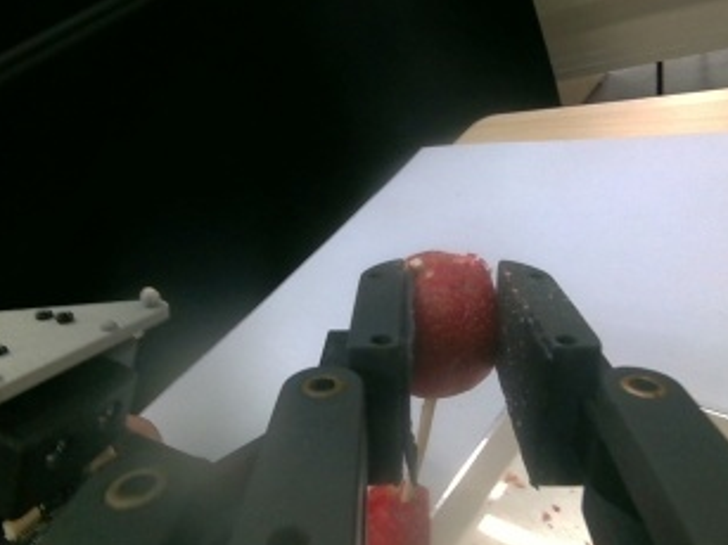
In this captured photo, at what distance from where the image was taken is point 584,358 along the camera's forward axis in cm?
7.1

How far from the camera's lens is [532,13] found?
1.17 m

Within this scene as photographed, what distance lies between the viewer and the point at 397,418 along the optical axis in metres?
0.07

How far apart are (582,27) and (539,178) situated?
138.5cm

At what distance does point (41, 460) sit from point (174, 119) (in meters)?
0.98

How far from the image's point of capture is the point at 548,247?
1.148 feet

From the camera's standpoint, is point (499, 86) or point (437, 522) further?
point (499, 86)

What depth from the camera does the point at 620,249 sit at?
0.31 meters

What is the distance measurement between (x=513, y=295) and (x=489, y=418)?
19.9 centimetres

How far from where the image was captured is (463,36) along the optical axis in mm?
1114

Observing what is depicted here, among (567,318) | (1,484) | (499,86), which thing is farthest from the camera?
(499,86)

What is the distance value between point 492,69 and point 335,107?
379 mm

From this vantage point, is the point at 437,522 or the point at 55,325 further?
the point at 437,522

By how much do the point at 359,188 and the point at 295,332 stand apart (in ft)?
2.38

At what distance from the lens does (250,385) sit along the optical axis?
1.361ft

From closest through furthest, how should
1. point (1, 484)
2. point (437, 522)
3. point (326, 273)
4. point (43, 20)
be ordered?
point (1, 484), point (437, 522), point (326, 273), point (43, 20)

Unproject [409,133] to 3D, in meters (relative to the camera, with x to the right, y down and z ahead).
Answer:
(0.101, -0.305, 1.129)

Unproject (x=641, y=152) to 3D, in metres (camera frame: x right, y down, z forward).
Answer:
(0.211, -0.091, 0.375)

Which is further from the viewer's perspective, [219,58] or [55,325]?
[219,58]

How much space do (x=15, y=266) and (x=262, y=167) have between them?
46.9cm

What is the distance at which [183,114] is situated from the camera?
102.0 cm

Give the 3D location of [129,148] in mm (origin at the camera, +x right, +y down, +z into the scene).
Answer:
(-438, -234, 999)

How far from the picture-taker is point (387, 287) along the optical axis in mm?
92
